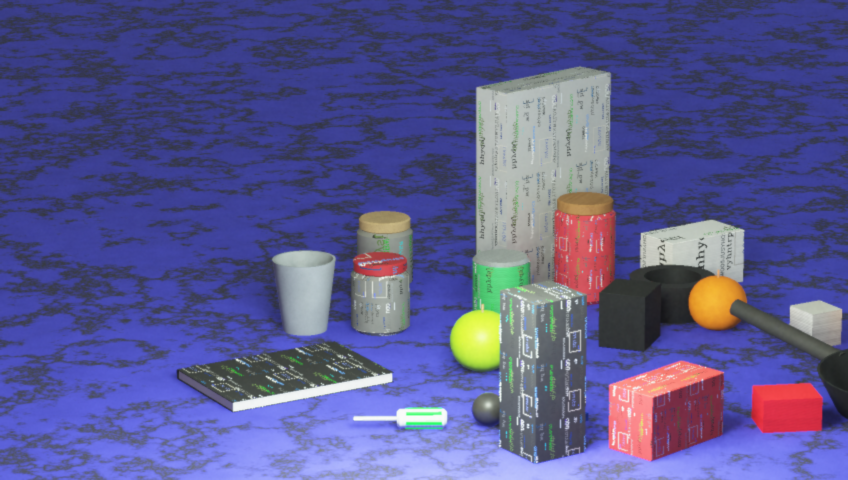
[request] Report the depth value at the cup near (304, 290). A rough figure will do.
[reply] That's 3.5 m.
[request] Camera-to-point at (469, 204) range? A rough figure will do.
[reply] Around 4.2 m.
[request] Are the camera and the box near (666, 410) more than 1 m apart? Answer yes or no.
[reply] yes
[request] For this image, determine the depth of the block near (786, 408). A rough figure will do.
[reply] Its depth is about 3.2 m.
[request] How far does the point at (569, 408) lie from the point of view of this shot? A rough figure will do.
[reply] About 3.1 m from the camera.
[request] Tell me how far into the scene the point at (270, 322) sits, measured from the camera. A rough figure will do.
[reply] The depth is 3.6 m.
